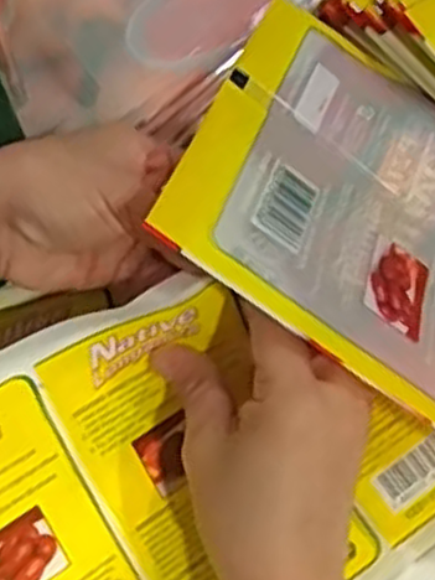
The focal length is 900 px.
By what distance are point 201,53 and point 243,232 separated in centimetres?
12.2

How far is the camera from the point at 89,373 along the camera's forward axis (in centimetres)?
35.0

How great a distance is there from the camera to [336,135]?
38.7 centimetres

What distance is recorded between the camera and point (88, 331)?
1.119 ft

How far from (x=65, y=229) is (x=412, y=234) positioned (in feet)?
0.476

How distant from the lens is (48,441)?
1.143 feet

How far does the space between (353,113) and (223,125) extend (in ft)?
0.268

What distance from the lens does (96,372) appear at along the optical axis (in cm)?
35.1

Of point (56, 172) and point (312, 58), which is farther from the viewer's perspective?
point (312, 58)

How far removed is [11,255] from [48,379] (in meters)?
0.049

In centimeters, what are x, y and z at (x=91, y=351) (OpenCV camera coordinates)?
(-4.9, 2.3, 34.6)

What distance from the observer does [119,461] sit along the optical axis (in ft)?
1.181

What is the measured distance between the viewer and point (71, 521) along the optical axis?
353mm

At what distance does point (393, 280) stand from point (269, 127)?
7.8 centimetres

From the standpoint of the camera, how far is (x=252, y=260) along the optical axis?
0.317 m

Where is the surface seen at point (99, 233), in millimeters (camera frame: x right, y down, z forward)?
(-44, -21, 333)

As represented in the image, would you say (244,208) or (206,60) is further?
(206,60)

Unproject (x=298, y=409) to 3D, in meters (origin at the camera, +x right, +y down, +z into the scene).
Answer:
(0.027, 0.039, 0.309)

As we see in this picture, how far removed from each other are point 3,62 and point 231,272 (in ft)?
0.581

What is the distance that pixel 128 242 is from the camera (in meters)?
0.367
